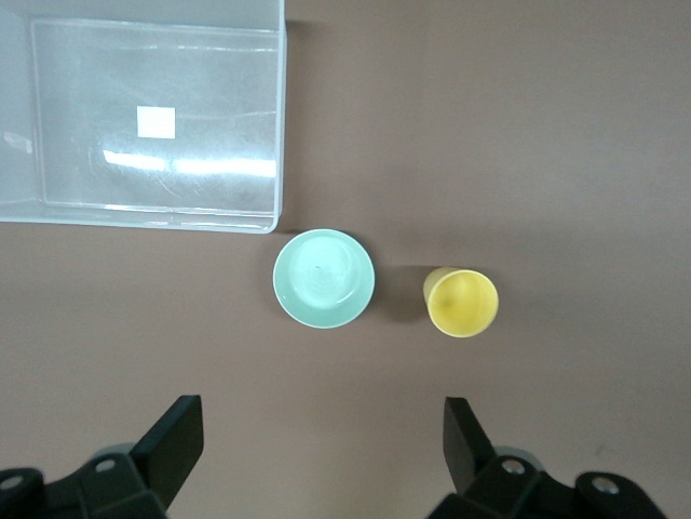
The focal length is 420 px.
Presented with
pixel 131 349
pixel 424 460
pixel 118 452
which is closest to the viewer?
pixel 118 452

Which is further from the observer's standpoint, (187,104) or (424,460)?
(424,460)

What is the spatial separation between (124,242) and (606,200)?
0.61m

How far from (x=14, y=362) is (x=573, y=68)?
0.80 m

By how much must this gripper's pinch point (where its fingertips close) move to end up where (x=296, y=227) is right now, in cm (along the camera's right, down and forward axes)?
(-5.5, -10.8, 36.0)

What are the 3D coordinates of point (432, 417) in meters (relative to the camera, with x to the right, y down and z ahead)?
(0.114, 0.209, 0.568)

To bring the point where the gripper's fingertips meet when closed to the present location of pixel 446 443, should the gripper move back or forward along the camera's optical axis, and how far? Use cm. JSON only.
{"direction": "back", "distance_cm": 1.8}

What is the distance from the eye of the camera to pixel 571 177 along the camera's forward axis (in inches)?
20.52

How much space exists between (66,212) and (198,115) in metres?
0.20

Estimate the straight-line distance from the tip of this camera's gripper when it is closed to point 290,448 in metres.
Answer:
0.45

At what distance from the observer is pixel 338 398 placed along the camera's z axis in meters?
0.56

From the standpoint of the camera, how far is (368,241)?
20.81 inches

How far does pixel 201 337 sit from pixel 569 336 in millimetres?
486

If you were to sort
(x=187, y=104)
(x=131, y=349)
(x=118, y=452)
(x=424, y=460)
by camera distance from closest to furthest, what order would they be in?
(x=118, y=452)
(x=187, y=104)
(x=131, y=349)
(x=424, y=460)

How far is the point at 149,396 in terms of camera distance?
1.815 feet

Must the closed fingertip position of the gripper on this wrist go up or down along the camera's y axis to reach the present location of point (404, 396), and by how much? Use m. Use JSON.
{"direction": "down", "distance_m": 0.115}

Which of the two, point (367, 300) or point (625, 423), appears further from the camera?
point (625, 423)

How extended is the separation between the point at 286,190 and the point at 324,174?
0.166 feet

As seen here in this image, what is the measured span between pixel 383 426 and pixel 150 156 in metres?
0.46

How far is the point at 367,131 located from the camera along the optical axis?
50.7 centimetres

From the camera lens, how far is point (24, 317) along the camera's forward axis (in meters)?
0.53

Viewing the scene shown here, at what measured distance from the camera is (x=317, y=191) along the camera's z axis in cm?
51.7

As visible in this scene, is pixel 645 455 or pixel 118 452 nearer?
pixel 118 452

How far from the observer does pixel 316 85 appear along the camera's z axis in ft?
1.63

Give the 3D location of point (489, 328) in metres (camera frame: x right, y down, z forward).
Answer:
(0.185, 0.084, 0.550)

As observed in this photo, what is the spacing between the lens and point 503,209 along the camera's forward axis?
0.53 metres

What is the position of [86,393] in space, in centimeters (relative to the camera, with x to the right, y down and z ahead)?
(-34.8, 17.1, 55.0)
